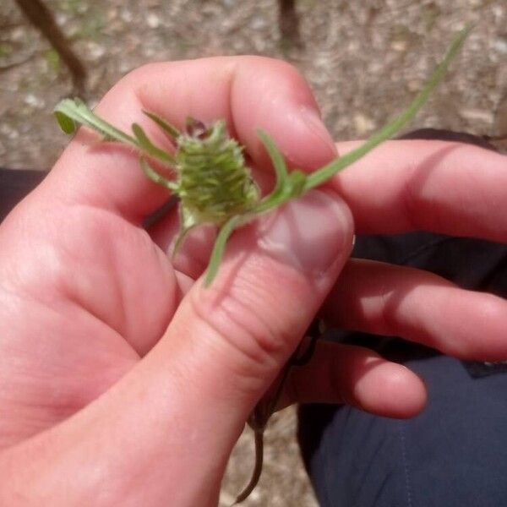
what is distance of the narrow green leaf at 395,122 to the camera
A) 20.4 cm B) 9.8 cm C) 14.1 cm D) 6.8 cm
=> A
How far from the camera would you say the plant specimen at 231,184 is?
A) 20.8 cm B) 37.1 cm
=> A
How far is the spot at pixel 4,425 from me, looking through this camera?
A) 6.6 cm B) 12.3 cm C) 22.8 cm D) 42.3 cm
=> C
How far apart are the narrow green leaf at 395,122 and the plant specimen at 231,184 in real space, point to point?
A) 6.9 cm B) 4.7 cm C) 3.2 cm
=> C
